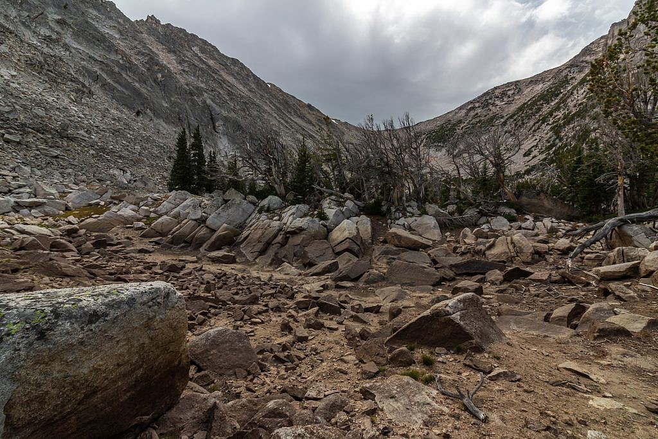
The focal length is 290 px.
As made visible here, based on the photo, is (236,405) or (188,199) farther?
(188,199)

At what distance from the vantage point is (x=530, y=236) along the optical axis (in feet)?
64.4

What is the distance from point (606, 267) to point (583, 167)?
2248 cm

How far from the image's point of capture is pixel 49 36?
45.7 meters

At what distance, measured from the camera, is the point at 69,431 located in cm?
302

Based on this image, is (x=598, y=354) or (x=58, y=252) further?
(x=58, y=252)

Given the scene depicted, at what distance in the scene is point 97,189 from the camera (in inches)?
1180

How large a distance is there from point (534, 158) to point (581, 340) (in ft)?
270

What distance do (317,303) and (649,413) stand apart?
7.60 m

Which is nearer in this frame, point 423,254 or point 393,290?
point 393,290

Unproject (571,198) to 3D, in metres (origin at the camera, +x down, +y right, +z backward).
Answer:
(-2.12, 24.28, -29.33)

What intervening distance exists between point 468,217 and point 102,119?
50.1m

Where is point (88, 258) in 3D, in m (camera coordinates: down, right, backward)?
(1.82, -11.37, -13.84)

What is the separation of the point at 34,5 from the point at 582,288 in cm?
7769

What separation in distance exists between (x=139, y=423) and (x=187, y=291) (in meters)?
7.62

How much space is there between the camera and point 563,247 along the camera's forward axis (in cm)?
1456

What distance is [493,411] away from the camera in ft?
13.0

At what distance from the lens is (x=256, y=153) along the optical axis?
37.9 m

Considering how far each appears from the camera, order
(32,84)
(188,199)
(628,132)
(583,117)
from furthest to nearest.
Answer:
(583,117), (32,84), (188,199), (628,132)

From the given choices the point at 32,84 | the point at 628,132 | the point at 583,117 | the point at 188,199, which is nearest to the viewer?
the point at 628,132

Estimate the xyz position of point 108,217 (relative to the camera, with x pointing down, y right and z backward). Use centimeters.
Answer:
(-15, -1759, -2342)

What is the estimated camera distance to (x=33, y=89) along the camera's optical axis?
118ft

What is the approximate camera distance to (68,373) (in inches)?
118
